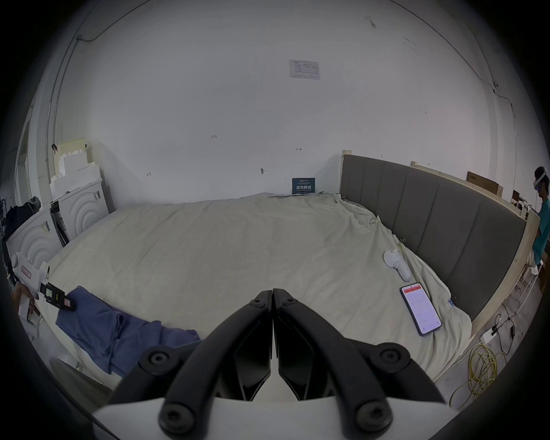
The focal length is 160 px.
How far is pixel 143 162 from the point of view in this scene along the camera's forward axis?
103.6 cm

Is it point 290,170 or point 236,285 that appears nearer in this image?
point 236,285

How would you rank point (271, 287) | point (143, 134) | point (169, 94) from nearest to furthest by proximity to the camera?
1. point (271, 287)
2. point (169, 94)
3. point (143, 134)

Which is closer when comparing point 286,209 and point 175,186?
point 286,209

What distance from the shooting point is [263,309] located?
78mm

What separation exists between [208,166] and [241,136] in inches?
12.84

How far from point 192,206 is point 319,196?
0.88 metres

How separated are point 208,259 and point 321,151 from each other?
1.05 metres

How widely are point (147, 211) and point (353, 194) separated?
4.713 feet

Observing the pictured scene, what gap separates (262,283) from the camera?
0.43 m

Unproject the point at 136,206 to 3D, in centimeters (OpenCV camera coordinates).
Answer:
(-125.0, -12.1, 111.1)

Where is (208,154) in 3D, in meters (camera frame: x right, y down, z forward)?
(-0.497, -0.487, 1.075)

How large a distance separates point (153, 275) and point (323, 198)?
992 millimetres

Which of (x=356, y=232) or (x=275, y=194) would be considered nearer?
(x=356, y=232)

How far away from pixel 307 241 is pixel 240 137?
2.904 feet

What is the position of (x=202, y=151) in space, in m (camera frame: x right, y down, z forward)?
(-0.541, -0.514, 1.061)

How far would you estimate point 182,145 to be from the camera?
3.363 feet

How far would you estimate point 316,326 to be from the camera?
62mm

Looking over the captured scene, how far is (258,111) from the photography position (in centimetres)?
97.3

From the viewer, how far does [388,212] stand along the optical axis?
0.60 metres

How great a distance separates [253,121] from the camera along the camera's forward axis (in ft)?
3.29

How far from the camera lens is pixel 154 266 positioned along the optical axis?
0.46 metres

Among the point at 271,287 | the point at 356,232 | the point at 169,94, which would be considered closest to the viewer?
the point at 271,287
